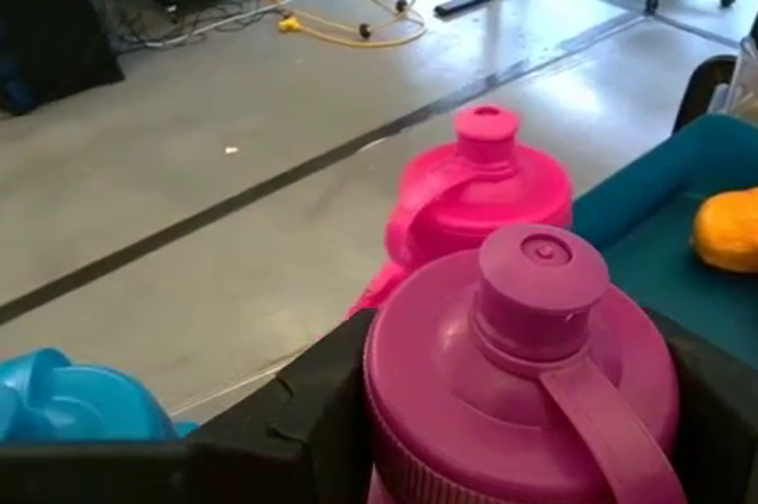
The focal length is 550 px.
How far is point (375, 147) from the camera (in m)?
2.009
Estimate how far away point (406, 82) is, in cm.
234.7
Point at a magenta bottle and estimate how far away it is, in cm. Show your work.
Pixel: (520, 402)
Edge pixels: (365, 380), (675, 380)
Size in the image = 675 − 365 = 310 px
Actual size ≈ 4.6 cm
Depth = focal length × actual size / size in the image = 550 × 4.6 / 310 = 8.2 cm
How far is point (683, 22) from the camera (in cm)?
273.7
